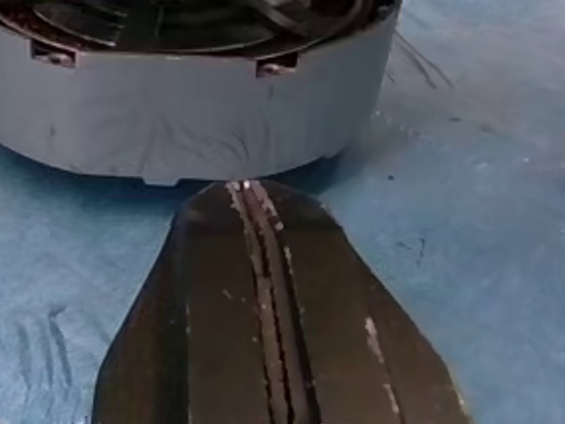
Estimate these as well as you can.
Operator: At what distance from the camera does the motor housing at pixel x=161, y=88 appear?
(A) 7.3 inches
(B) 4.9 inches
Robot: (B)
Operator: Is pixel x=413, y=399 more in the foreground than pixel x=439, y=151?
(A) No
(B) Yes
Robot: (B)
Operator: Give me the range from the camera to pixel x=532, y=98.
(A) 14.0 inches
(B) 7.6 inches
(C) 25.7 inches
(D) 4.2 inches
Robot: (B)
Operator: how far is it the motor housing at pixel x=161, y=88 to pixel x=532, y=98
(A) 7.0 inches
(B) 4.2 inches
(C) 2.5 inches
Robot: (B)
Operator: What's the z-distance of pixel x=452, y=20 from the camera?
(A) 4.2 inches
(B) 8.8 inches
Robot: (B)
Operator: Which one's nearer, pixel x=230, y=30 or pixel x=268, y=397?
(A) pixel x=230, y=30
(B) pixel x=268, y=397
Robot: (B)
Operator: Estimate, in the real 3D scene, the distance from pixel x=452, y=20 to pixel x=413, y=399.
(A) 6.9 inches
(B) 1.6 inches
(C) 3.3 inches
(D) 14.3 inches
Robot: (A)
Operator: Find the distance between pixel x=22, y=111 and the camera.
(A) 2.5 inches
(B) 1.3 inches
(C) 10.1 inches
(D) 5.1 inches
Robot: (D)
